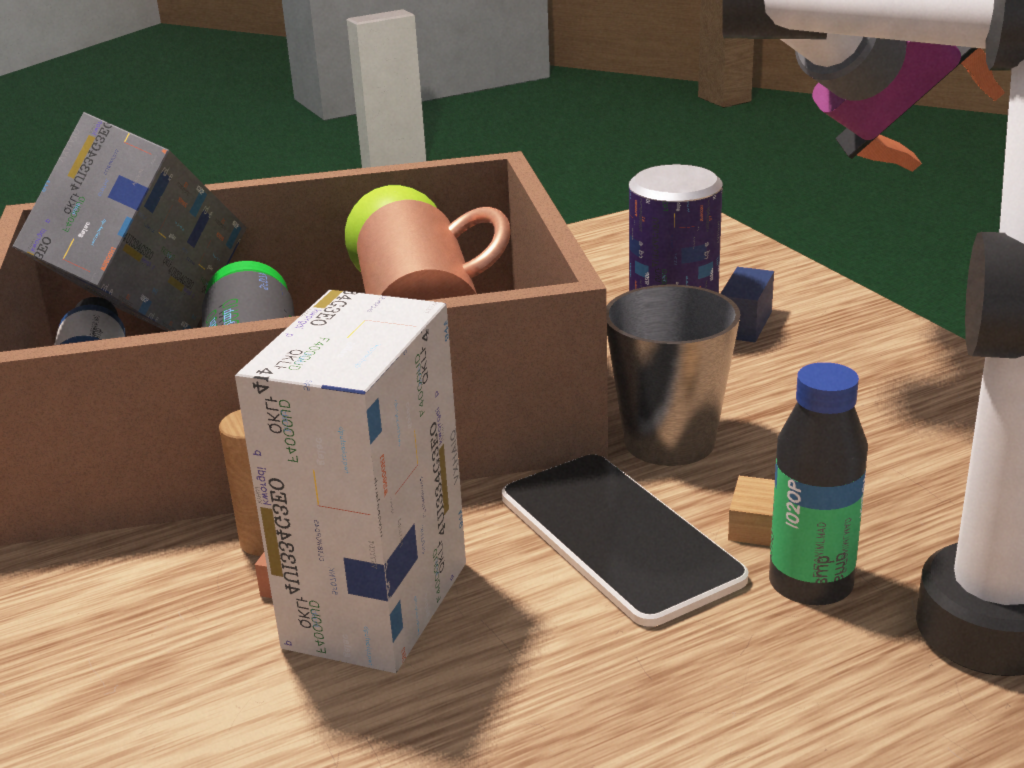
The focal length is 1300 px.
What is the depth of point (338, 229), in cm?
98.5
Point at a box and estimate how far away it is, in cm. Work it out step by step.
Pixel: (356, 475)
Edges: (337, 291), (365, 666)
Apparent size = sqrt((365 - 337)**2 + (666 - 291)**2) = 376 px
Real size ~ 19.2 cm
Distance = focal length * real size / apparent size = 1300 * 19.2 / 376 = 66.4 cm
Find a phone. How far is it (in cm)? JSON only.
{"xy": [625, 540], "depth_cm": 74.0}
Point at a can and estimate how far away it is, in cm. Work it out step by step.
Pixel: (675, 227)
Edges: (629, 227), (720, 229)
Apparent size = sqrt((720 - 629)**2 + (229 - 227)**2) = 91 px
Real size ~ 6.4 cm
Distance = focal length * real size / apparent size = 1300 * 6.4 / 91 = 91.4 cm
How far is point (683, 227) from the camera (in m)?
0.908
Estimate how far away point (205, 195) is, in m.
0.873
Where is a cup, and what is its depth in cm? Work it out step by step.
Pixel: (671, 373)
Edges: (673, 285), (673, 465)
Apparent size = 465 - 285 = 180 px
Real size ~ 11.6 cm
Distance = focal length * real size / apparent size = 1300 * 11.6 / 180 = 83.8 cm
